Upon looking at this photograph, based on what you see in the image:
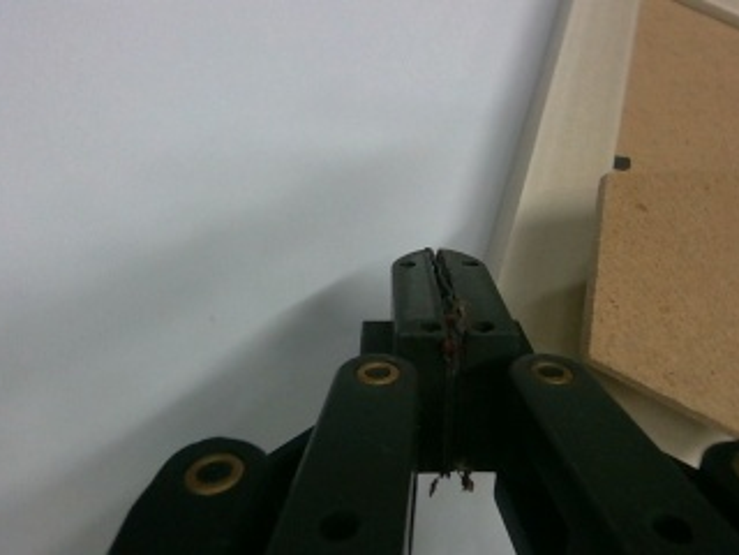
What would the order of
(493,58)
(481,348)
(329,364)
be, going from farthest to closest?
(493,58) → (329,364) → (481,348)

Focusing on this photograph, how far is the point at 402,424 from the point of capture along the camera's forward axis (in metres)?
0.062

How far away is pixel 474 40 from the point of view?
0.192m

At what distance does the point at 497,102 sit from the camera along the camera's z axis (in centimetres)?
18.0

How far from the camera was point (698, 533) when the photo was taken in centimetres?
4.5

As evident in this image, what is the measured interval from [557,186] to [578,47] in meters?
0.071

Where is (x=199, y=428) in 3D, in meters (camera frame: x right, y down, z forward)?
(-0.041, 0.037, 0.123)

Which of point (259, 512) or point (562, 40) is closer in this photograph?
point (259, 512)

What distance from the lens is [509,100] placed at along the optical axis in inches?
7.16

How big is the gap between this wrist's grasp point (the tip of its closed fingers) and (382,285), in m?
0.034

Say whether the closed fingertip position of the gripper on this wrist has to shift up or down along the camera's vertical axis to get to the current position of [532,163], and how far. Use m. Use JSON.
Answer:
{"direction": "up", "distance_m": 0.046}

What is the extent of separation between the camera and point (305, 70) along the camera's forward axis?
0.173 metres

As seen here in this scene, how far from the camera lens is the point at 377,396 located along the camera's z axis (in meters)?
0.068

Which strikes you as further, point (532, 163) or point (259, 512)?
point (532, 163)

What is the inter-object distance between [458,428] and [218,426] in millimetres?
68

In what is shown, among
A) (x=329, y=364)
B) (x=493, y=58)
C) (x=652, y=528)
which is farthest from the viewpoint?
(x=493, y=58)

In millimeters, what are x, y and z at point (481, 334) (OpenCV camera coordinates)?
(18, 9, 79)

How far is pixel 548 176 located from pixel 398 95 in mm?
59

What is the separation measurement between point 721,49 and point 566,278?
147mm

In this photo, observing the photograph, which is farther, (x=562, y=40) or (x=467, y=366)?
(x=562, y=40)

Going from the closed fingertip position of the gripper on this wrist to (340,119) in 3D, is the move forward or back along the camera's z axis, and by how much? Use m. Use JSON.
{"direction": "forward", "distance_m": 0.054}

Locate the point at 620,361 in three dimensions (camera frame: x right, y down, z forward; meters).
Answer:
(0.066, 0.022, 0.130)

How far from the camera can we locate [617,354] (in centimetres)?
13.0

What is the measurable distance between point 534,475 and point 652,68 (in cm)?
19.4

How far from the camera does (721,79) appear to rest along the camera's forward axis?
201mm

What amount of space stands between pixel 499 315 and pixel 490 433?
0.019 meters

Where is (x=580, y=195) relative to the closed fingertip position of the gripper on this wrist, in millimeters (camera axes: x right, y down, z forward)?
(57, -35, 52)
